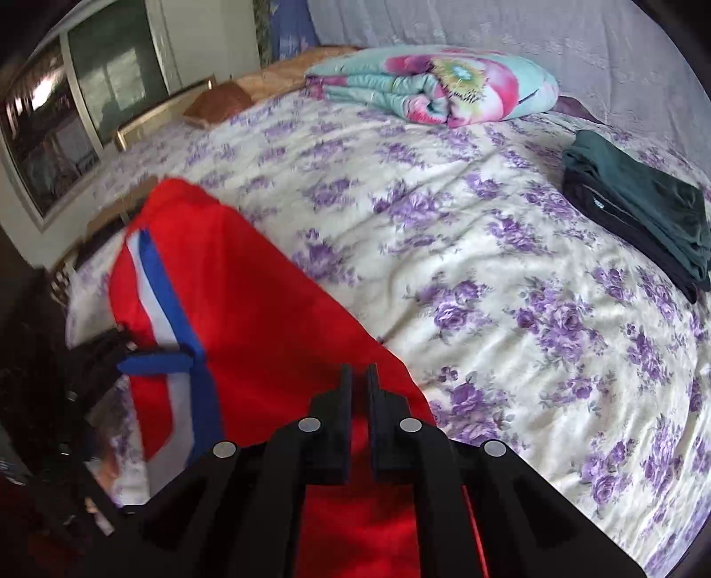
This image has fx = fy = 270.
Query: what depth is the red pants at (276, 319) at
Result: Approximately 15.2 centimetres
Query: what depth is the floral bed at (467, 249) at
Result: Approximately 19.7 centimetres
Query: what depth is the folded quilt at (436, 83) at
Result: Approximately 27.3 centimetres
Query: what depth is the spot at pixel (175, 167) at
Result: Approximately 35.9 centimetres
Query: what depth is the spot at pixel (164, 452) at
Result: Approximately 11.9 centimetres
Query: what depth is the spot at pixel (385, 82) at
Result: Approximately 34.2 centimetres
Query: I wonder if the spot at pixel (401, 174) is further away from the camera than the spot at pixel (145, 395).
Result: Yes
